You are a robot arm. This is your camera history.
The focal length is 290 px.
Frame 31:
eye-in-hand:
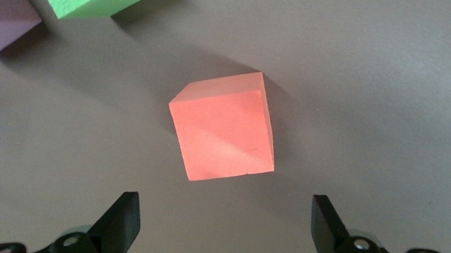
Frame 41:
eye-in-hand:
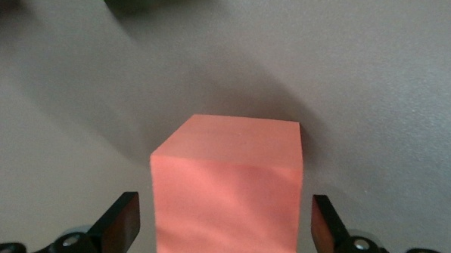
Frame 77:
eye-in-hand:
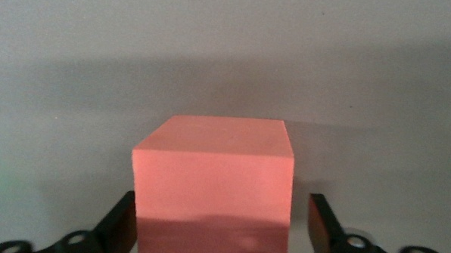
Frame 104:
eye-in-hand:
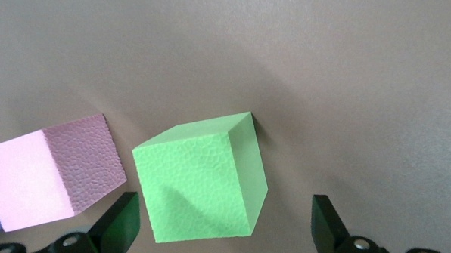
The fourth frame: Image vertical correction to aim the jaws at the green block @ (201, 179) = up
